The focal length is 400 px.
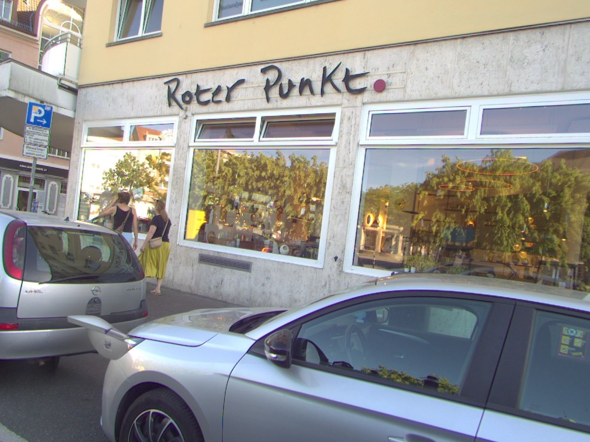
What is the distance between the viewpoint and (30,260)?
3212 mm

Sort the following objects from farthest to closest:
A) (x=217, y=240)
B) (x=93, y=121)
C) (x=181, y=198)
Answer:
(x=93, y=121)
(x=217, y=240)
(x=181, y=198)

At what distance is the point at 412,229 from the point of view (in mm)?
11541

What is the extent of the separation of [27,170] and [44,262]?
81.7 feet

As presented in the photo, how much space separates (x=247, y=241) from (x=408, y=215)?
4.54m

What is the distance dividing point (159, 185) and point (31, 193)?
16103 millimetres

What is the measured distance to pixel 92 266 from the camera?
3552 mm

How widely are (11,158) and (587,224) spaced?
27.5 meters

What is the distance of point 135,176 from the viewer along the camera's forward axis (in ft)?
37.4

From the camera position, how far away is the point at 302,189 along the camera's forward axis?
12730mm

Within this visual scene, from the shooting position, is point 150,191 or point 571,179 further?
point 150,191

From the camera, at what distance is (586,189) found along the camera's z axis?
26.2 ft

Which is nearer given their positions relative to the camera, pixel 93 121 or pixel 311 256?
pixel 311 256

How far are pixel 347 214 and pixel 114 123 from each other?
20.5 ft

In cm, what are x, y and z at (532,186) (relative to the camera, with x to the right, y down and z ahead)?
(712, -98, 1256)

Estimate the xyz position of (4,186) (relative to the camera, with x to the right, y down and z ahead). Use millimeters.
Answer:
(-17299, -1990, 23104)

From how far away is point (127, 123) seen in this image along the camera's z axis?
30.1 ft

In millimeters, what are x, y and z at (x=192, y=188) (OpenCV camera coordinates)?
(-2143, -648, 8316)

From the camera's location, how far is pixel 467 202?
630 inches

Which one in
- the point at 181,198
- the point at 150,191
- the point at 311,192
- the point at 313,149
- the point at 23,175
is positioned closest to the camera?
the point at 313,149

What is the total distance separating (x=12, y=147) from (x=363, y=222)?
24879 millimetres

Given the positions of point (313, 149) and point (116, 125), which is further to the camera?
point (116, 125)

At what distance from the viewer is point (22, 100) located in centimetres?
906
